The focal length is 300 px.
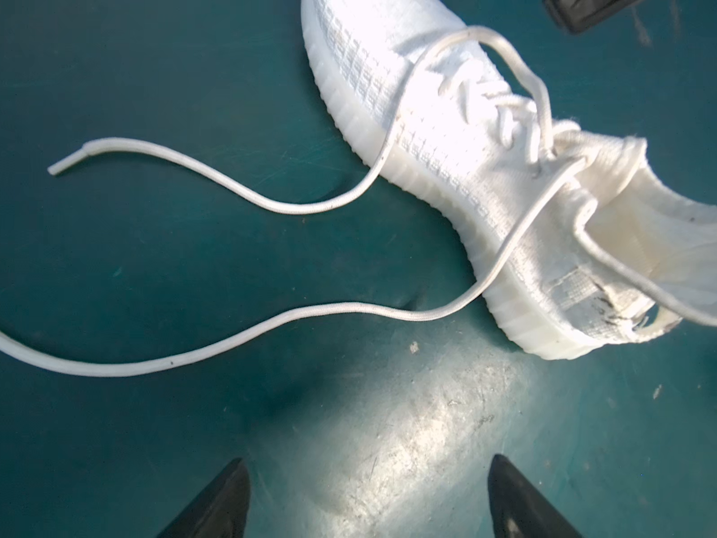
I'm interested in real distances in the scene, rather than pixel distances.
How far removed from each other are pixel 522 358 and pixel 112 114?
0.252 metres

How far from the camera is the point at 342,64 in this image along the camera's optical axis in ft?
0.481

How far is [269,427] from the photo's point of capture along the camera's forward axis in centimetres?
14.5

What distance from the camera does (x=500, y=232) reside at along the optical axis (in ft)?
0.457

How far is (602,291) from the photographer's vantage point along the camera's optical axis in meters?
0.123

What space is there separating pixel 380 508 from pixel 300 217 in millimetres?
150

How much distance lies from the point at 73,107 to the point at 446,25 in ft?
0.600

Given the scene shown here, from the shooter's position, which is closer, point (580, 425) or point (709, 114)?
point (580, 425)

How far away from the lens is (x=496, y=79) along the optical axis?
15.4 cm

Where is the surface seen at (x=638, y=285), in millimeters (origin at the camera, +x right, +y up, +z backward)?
(104, -6, -109)

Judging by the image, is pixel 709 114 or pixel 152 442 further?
pixel 709 114

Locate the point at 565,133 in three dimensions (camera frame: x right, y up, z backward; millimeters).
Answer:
(89, 54, -131)

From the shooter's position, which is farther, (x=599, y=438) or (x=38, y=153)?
(x=599, y=438)

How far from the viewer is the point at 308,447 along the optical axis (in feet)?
0.484

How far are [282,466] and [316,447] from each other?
0.059ft

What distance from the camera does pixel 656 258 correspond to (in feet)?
0.405

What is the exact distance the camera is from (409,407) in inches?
6.37

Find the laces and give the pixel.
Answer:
(339, 307)
